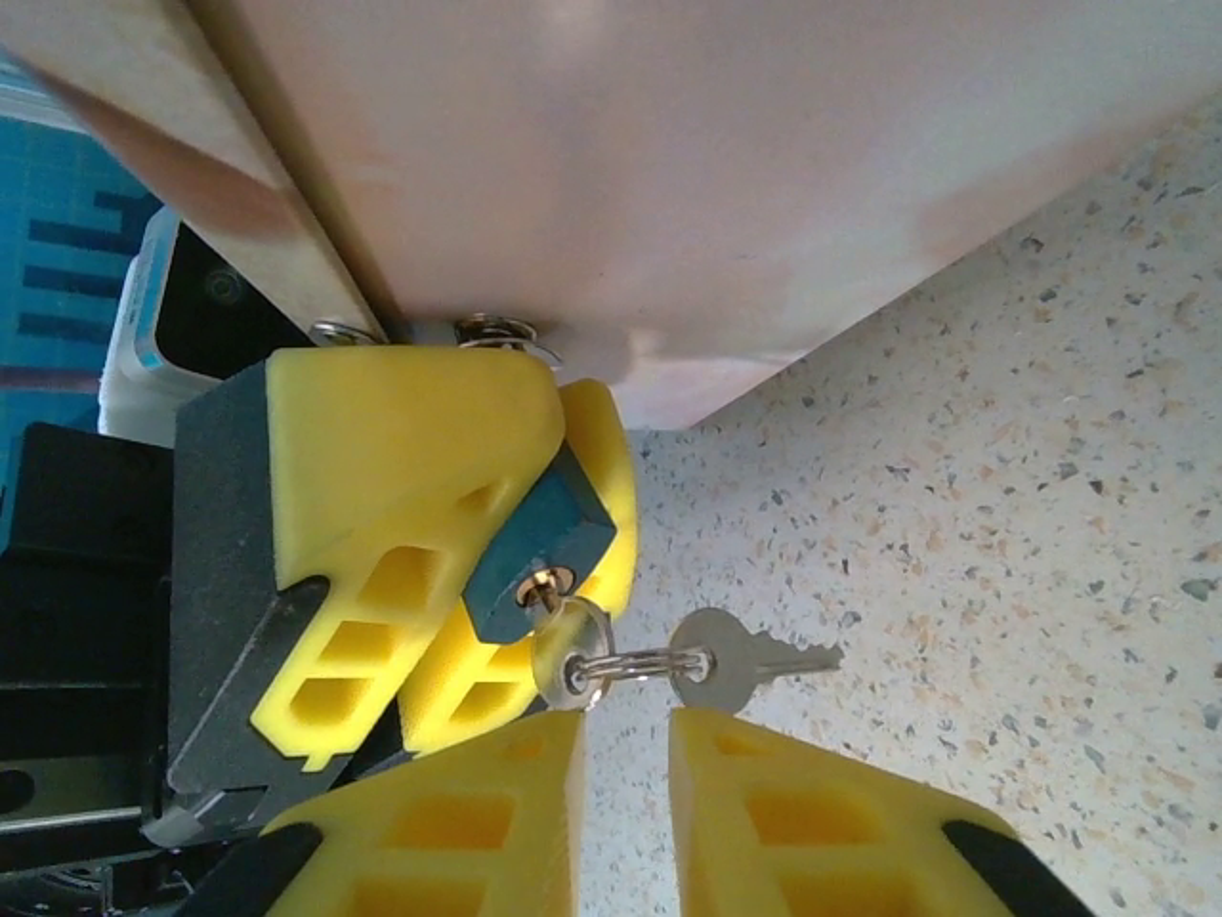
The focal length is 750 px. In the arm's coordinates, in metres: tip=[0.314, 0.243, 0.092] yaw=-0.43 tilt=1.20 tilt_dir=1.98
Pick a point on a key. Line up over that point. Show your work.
Key: pixel (554, 660)
Where the gripper would land: (1042, 707)
Error right in the image ≈ -0.007 m
Error up in the image ≈ 0.010 m
Image right, in the arm's axes = (cos(yaw), sin(yaw)) = (cos(-0.43), sin(-0.43)) = (0.909, -0.417)
Image up, in the arm's axes = (-sin(yaw), cos(yaw)) = (0.417, 0.909)
Move = error right · image right + error up · image up = -0.007 · (0.909, -0.417) + 0.010 · (0.417, 0.909) = (-0.002, 0.012) m
New position = tip + move = (0.314, 0.243) + (-0.002, 0.012) = (0.312, 0.255) m
Distance to move = √((-0.002)² + 0.012²) = 0.012 m
Already lined up (within 0.02 m)? 0.012 < 0.02, so yes
